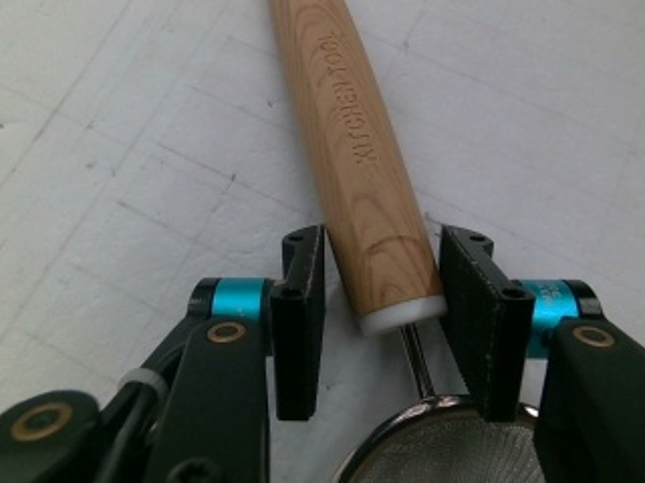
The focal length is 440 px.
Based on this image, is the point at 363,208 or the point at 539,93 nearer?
the point at 363,208

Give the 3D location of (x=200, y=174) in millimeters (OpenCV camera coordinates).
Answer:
(-34, -19, 123)

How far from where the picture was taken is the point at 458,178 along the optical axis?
120 millimetres

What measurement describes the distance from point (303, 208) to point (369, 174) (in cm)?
2.6

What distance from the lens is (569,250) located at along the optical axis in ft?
0.372

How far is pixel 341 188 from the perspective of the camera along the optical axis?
0.100m

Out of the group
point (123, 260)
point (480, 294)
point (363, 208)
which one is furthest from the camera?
point (123, 260)

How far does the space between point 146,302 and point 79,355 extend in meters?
0.020

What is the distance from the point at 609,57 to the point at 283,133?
3.99 inches

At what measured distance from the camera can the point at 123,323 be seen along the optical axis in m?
0.113

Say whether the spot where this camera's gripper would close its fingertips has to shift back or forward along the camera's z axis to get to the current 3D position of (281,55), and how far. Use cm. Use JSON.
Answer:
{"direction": "forward", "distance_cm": 1.8}

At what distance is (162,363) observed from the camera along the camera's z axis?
0.229 ft

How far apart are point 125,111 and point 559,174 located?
0.409 ft

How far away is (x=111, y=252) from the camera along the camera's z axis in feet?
0.386

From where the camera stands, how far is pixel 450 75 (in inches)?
5.03

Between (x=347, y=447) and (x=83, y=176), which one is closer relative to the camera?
(x=347, y=447)

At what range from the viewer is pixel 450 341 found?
0.086 m

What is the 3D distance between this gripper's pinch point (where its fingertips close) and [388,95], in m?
0.052

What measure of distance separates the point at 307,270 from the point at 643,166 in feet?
0.346

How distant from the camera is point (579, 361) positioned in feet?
0.196

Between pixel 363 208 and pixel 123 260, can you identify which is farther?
pixel 123 260

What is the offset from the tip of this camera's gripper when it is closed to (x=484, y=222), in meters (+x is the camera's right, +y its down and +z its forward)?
(0.029, -0.013, 0.003)

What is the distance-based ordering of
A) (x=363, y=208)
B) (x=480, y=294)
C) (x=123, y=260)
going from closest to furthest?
1. (x=480, y=294)
2. (x=363, y=208)
3. (x=123, y=260)

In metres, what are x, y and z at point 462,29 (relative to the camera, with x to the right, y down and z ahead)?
(0.043, -0.065, 0.132)

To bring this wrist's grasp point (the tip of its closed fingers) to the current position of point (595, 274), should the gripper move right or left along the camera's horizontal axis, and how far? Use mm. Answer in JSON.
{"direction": "right", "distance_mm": 57}

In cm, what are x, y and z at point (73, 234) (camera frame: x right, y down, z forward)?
(-6.6, -0.2, 11.9)

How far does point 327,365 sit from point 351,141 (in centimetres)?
5.5
